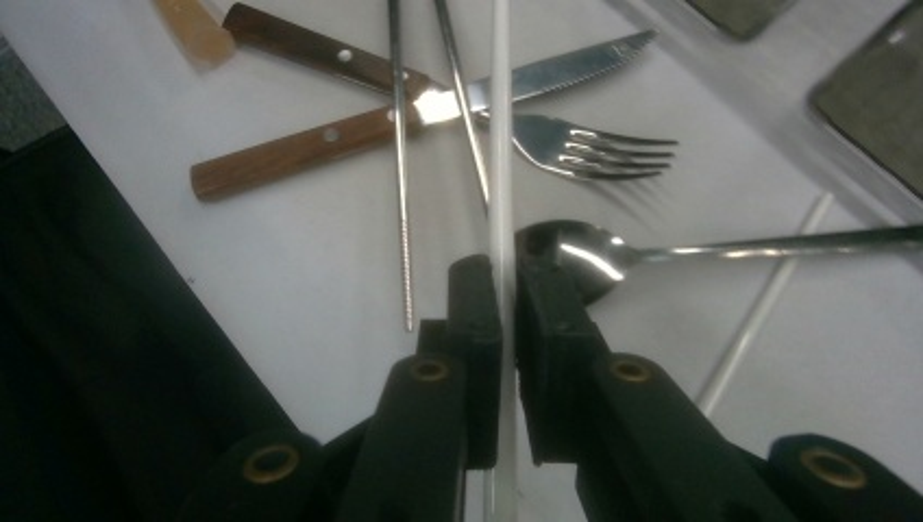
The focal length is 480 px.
> For someone standing behind the camera and looking the same way, is the amber handle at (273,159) to their left or right?
Left.
> To remove the amber handle from the shot by discarding one half, right or left, which half goes?
Left.
